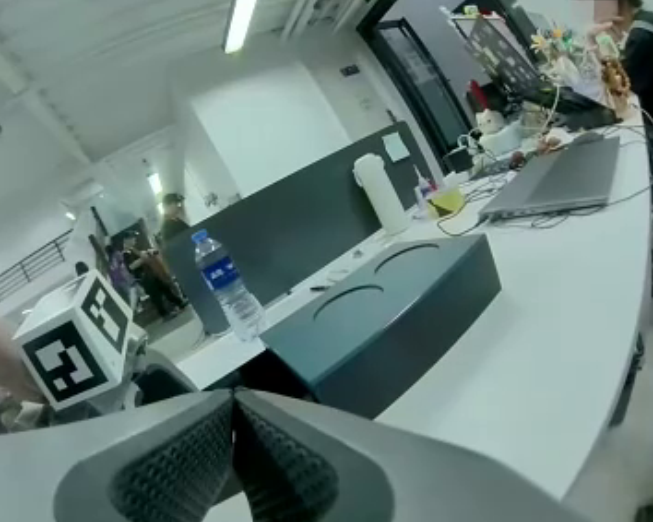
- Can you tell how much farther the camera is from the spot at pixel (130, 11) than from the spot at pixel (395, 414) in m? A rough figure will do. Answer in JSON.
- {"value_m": 1.0}
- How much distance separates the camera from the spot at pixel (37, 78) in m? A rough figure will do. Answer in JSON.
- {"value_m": 1.1}
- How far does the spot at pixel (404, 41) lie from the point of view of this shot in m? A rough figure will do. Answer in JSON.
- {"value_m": 3.4}
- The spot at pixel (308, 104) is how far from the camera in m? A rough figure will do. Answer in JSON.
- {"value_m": 2.8}
